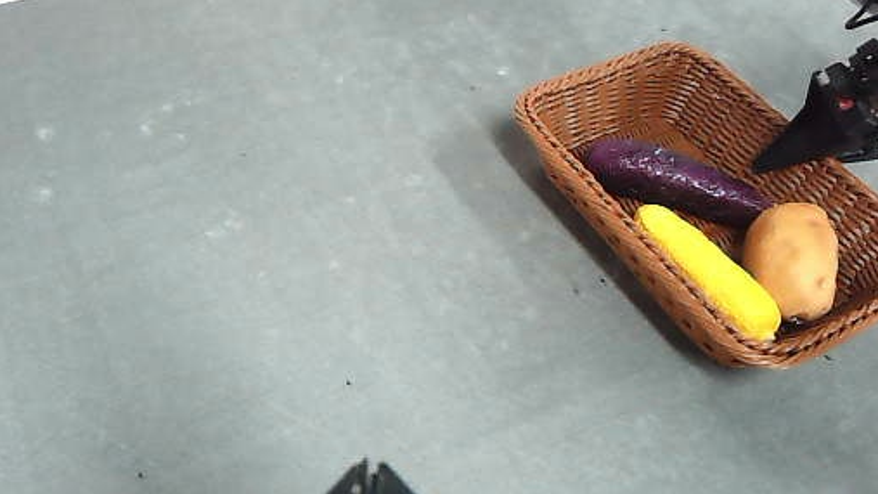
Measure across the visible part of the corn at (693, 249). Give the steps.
True size ≈ 12.2 cm
Endpoints: (649, 204), (775, 334)
Apparent size = √((775 - 649)² + (334 - 204)²) = 181 px
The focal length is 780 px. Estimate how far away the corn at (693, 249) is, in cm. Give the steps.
Depth = focal length × true size / apparent size = 780 × 12.2 / 181 = 52.6 cm
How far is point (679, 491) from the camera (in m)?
0.497
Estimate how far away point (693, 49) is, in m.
0.634
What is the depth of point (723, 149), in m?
0.636
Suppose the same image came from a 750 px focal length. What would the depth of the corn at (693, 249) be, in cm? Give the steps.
Depth = focal length × true size / apparent size = 750 × 12.2 / 181 = 50.6 cm
